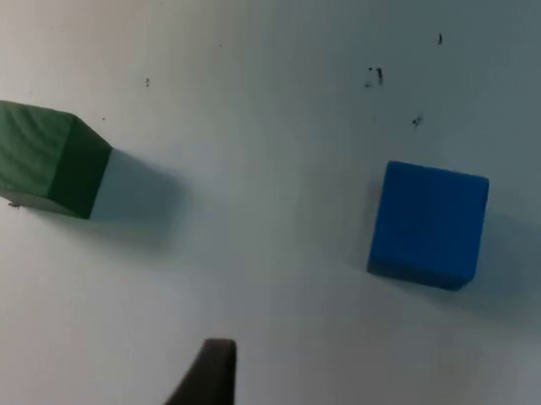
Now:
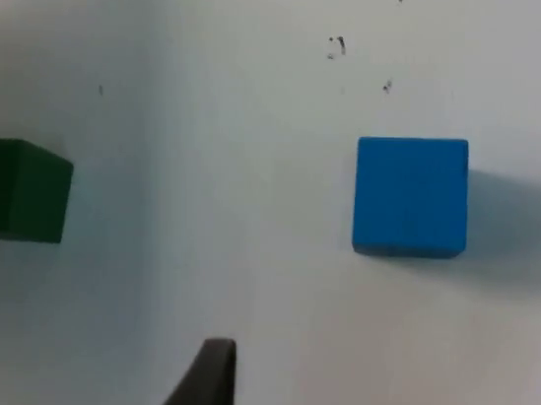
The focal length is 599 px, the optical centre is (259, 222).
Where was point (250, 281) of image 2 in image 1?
[263, 281]
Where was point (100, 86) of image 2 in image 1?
[147, 79]
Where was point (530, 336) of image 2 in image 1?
[519, 370]
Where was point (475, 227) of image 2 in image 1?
[481, 262]
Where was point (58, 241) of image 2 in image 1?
[87, 219]
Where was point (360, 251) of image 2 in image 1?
[372, 271]
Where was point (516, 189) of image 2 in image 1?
[523, 233]
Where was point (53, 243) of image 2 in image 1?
[82, 219]
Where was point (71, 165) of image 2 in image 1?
[110, 147]
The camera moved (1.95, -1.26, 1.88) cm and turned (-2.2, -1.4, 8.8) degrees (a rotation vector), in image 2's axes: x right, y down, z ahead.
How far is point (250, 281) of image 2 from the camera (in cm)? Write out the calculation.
In image 1: (263, 281)
Lens distortion: small
Corrected for the turn = (263, 281) rotated by (2.2, 1.4, -8.8) degrees = (285, 256)
Parallax in x = 285 - 250 = 35 px
Pixels from centre = 285 - 259 = 26 px
Depth = (focal length × move right - pixels from centre × move ahead) / parallax = (599 × 1.95 - 26 × 1.88) / 35 = (1168.05 - 48.88) / 35 = 1119.17 / 35 = 32.0 cm
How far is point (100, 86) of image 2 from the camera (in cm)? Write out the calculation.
In image 1: (147, 79)
Lens distortion: small
Corrected for the turn = (147, 79) rotated by (2.2, 1.4, -8.8) degrees = (139, 73)
Parallax in x = 139 - 100 = 39 px
Pixels from centre = 139 - 259 = -120 px
Depth = (focal length × move right - pixels from centre × move ahead) / parallax = (599 × 1.95 - (-120) × 1.88) / 39 = (1168.05 - (-225.6)) / 39 = 1393.65 / 39 = 35.7 cm
